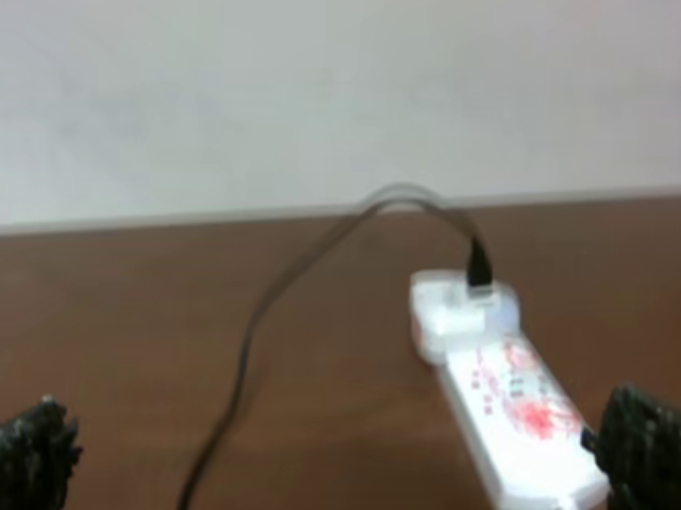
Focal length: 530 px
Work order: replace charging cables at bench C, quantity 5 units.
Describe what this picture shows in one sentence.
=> A dark cable is plugged into a white device with red markings that lies on a brown surface in front of a pale wall, with dark gripper tips at the lower edges.
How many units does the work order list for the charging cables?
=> The work order lists 5 units.
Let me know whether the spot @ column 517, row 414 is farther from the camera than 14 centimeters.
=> Yep
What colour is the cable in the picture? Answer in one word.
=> Black
